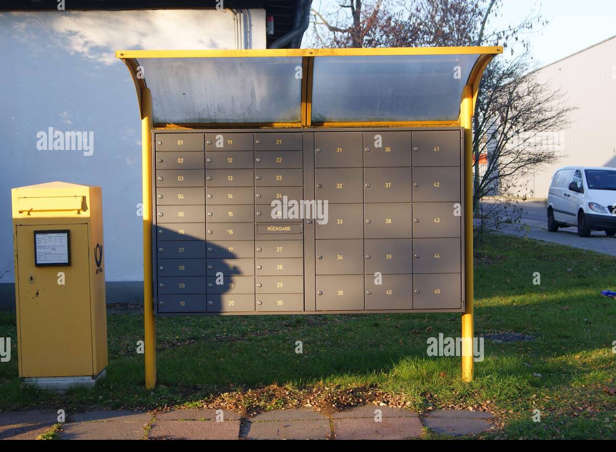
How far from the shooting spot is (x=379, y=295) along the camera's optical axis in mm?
5586

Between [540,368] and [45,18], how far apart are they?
7.85m

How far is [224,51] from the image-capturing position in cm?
512

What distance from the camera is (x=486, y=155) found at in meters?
14.8

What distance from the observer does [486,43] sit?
54.8 ft

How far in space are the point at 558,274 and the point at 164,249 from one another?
28.4 feet

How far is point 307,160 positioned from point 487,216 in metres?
10.0

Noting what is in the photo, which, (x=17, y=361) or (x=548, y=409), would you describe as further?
(x=17, y=361)

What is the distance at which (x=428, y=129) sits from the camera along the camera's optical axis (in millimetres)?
5572

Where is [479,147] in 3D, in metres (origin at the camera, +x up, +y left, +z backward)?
(1.72, -3.73, -14.67)

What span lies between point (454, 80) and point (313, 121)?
1241 mm

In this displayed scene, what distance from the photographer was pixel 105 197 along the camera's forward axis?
9588 millimetres

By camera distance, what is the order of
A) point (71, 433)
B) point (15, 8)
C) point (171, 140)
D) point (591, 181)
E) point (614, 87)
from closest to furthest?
point (71, 433)
point (171, 140)
point (15, 8)
point (591, 181)
point (614, 87)

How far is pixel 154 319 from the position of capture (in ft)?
18.5

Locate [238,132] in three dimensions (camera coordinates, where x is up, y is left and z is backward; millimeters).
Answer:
(767, 572, -5520)

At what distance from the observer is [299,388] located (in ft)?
18.6

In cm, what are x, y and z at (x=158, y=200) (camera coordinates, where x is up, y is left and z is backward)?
(21, 124, -554)

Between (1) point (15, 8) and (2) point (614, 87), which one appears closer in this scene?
(1) point (15, 8)

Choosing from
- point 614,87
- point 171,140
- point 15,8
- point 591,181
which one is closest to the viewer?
point 171,140

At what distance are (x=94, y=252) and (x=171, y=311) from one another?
837 millimetres

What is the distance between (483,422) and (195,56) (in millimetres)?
3492

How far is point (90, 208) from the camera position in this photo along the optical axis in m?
5.60

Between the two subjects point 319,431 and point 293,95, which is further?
point 293,95
